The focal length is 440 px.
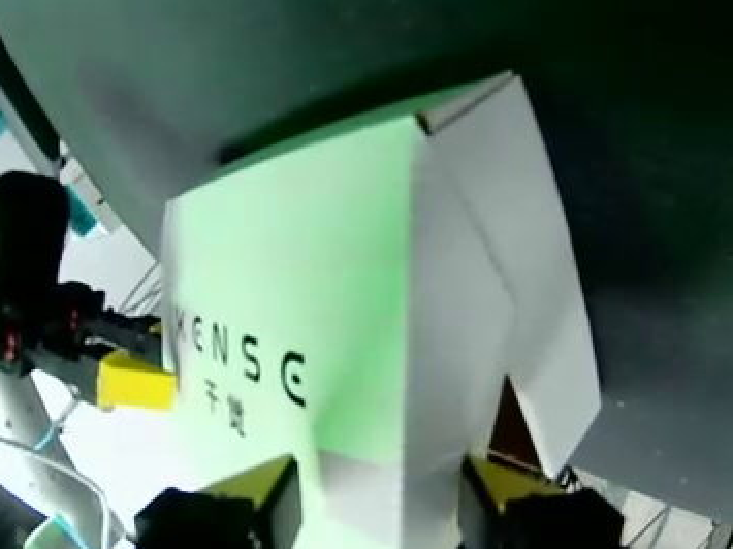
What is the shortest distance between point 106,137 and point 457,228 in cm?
42.2

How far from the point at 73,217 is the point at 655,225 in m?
2.856

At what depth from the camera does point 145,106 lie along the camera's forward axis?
0.820 ft

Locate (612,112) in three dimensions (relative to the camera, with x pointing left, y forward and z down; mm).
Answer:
(-56, 83, -38)

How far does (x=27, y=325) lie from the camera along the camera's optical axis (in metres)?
0.200

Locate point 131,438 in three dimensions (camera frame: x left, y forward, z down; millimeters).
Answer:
(1755, 2703, 1198)

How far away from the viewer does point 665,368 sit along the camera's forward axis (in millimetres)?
124

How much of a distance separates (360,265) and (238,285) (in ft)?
0.208

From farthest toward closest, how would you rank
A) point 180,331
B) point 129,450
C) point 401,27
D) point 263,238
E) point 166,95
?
point 129,450 > point 166,95 > point 180,331 > point 263,238 > point 401,27

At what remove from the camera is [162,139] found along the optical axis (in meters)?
0.272

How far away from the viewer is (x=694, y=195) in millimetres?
80

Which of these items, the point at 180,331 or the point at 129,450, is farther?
the point at 129,450

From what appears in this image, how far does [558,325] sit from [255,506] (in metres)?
0.097

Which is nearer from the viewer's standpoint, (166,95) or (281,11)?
(281,11)

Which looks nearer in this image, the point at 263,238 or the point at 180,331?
the point at 263,238

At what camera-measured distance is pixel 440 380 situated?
9.3cm

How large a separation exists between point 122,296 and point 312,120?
3.133 meters

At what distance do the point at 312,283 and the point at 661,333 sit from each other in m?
0.111

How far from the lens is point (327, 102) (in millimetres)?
145

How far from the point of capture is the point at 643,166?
8.6 cm

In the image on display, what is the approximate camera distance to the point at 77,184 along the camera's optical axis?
221.2 cm

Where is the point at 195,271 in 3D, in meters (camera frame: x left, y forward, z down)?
(0.074, 0.178, -0.002)

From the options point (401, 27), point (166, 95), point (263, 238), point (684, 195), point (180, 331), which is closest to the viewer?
point (684, 195)
